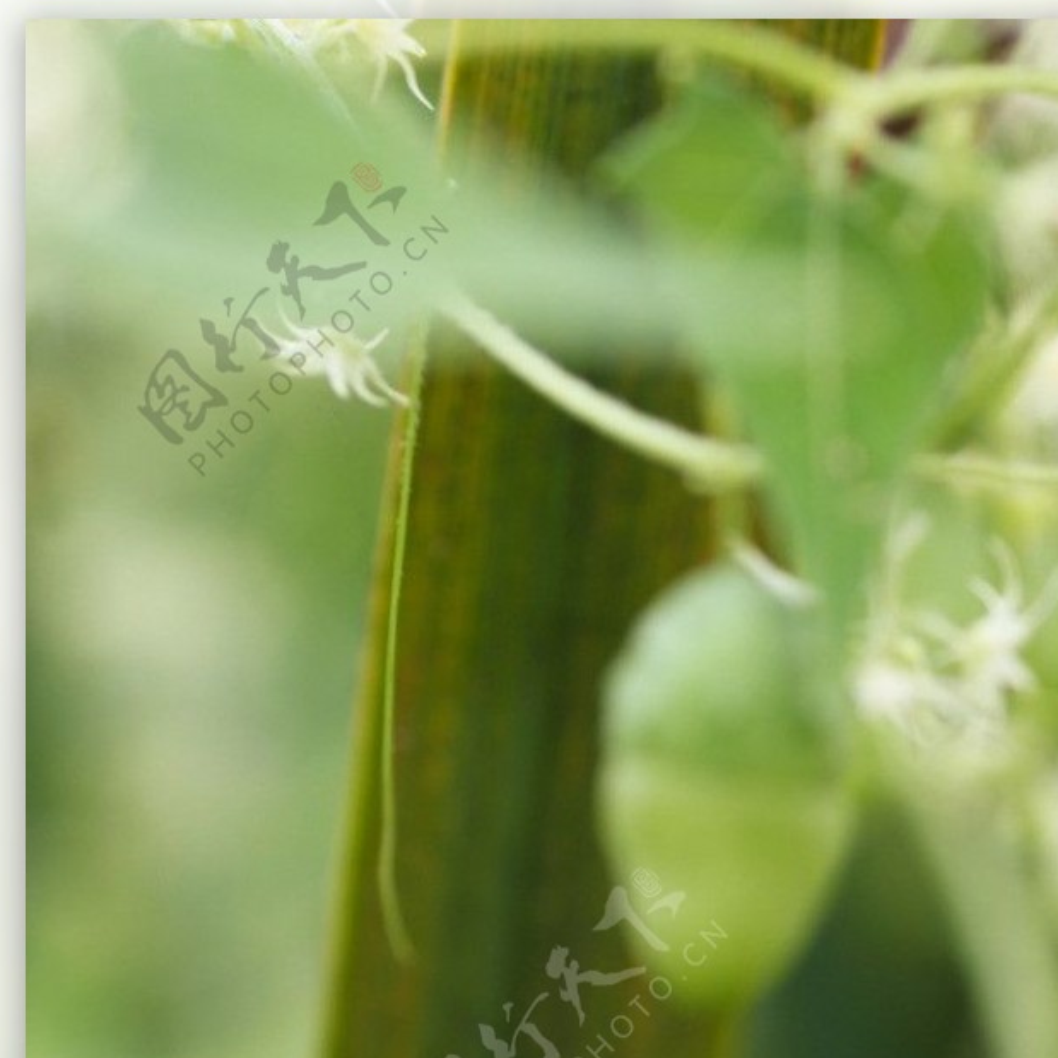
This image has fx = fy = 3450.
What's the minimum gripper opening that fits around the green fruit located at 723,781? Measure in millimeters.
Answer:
Measured across, the green fruit located at 723,781 comes to 10 millimeters.
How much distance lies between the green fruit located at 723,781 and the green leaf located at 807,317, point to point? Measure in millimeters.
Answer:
The Euclidean distance from the green fruit located at 723,781 to the green leaf located at 807,317 measures 20 millimeters.
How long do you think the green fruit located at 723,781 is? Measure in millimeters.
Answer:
The object referred to as the green fruit located at 723,781 is roughly 18 millimeters long.
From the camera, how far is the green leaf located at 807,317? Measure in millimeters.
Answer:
The camera is separated from the green leaf located at 807,317 by 145 millimeters.
